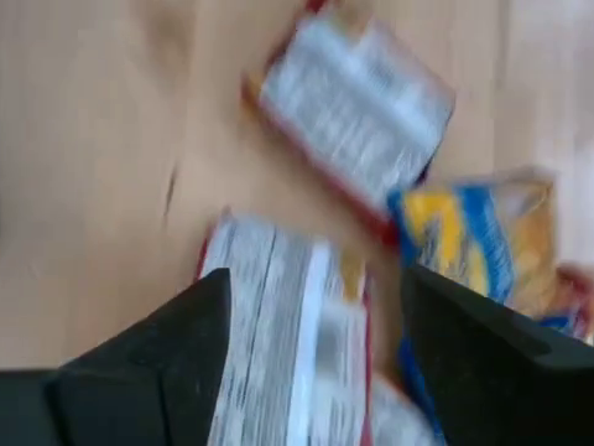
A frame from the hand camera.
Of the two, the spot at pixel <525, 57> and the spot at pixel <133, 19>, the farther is the spot at pixel <525, 57>.
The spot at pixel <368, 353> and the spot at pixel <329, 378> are 3 centimeters apart.
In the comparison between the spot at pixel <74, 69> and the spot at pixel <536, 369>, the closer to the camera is the spot at pixel <536, 369>.
